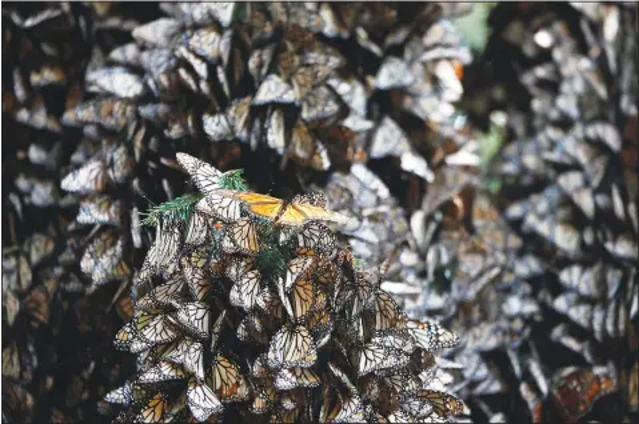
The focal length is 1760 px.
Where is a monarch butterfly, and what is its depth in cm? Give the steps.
Location: (286, 210)
Edge pixels: (232, 195), (342, 219)
Apparent size = √((342 − 232)² + (219 − 195)²) = 113 px
True size ≈ 9.0 cm
Depth = focal length × true size / apparent size = 1760 × 9.0 / 113 = 140.2 cm
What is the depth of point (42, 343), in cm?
174.9
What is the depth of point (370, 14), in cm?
180.1
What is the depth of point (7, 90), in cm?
178.7
